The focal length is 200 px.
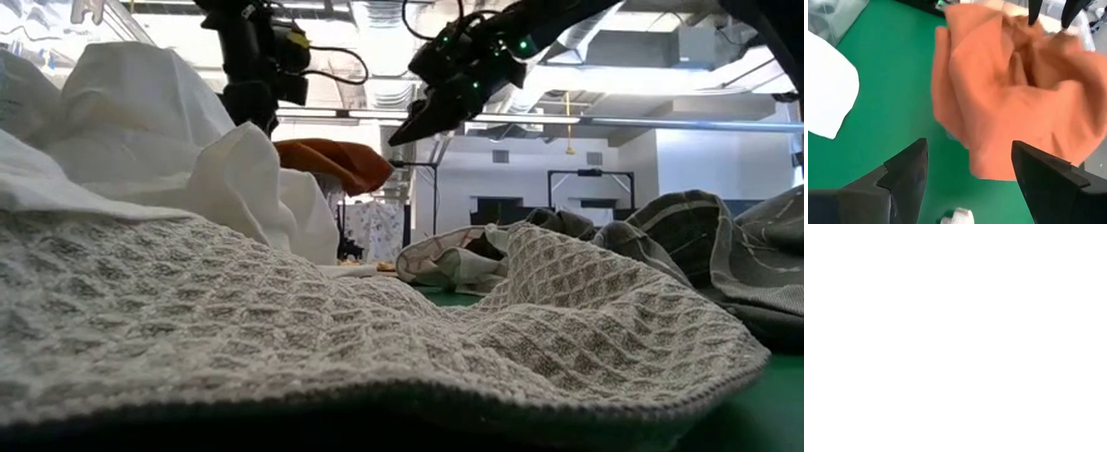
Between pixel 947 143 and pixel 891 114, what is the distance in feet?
0.37

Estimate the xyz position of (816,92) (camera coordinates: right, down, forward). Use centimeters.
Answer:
(-23.5, -3.3, 32.7)

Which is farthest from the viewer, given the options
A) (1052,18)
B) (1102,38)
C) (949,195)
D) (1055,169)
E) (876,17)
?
(1102,38)

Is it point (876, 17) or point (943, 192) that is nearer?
point (943, 192)

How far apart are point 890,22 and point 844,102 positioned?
243mm

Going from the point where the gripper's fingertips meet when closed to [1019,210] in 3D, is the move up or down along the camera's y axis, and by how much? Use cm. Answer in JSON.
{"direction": "down", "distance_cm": 13.3}

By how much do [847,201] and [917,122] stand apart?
32.4 centimetres

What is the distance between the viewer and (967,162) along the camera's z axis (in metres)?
0.33

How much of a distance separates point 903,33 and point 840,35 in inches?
5.34

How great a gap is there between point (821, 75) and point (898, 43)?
0.594 ft

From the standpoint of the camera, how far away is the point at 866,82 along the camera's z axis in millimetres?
375

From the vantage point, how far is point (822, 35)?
344mm

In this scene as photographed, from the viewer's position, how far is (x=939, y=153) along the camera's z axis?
33.3 cm

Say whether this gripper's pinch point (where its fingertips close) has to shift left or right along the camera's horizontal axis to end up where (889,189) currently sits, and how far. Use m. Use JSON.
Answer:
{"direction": "left", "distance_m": 0.026}

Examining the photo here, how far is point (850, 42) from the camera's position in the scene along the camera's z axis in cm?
41.2

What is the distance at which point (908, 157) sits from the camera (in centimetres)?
7.9

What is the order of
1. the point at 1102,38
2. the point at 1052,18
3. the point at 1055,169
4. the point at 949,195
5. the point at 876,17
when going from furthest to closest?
1. the point at 1102,38
2. the point at 1052,18
3. the point at 876,17
4. the point at 949,195
5. the point at 1055,169

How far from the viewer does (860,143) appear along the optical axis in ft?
1.02

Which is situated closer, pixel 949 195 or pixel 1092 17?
pixel 949 195

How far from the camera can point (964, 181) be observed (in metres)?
0.32

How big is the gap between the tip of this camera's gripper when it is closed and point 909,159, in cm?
4.1

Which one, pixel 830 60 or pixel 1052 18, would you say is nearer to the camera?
pixel 830 60

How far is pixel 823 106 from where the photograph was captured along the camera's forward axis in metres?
0.32

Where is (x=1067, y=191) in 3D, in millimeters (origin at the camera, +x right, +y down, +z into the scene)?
(34, 25, 64)

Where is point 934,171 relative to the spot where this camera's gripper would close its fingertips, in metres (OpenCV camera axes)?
(-0.043, 0.074, 0.207)

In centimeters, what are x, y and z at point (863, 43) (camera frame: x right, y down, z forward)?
(-20.0, -14.7, 42.1)
